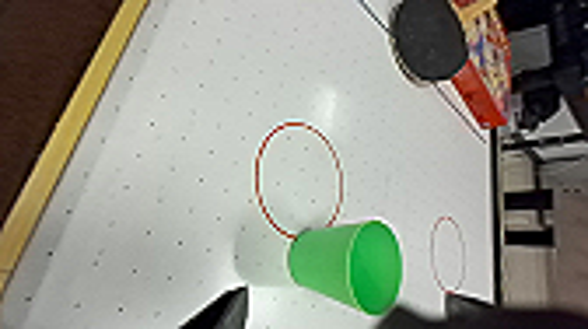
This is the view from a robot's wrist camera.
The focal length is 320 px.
Question: The green cup: how wide, in centimeters?
Answer: 5.9 centimeters

Question: What distance is the green cup from the camera at, in centimeters?
Answer: 24.2 centimeters

Question: How long is the green cup at its longest point, in centimeters?
Answer: 10.2 centimeters

Question: Checking: how far is the black bowl from the green cup, in centimeters?
Answer: 42.0 centimeters

